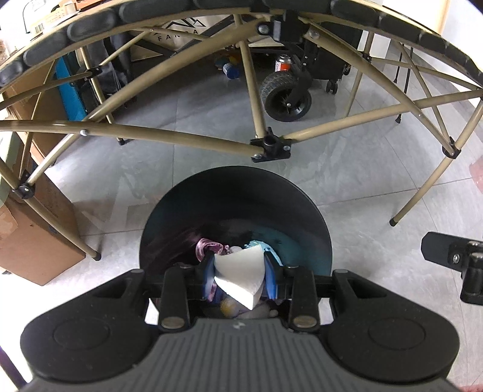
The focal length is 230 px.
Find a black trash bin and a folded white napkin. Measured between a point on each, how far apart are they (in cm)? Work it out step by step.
Black trash bin: at (235, 205), depth ≈ 35.8 cm
Folded white napkin: at (238, 277), depth ≈ 12.5 cm
Gap across the image ≈ 3.8 cm
Depth gap = 35.8 − 12.5 = 23.3 cm
Distance = √(gap across the image² + depth gap²) = √(3.8² + 23.3²) = 23.6 cm
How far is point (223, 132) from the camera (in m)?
0.733
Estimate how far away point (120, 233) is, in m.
0.537
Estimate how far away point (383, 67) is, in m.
1.150
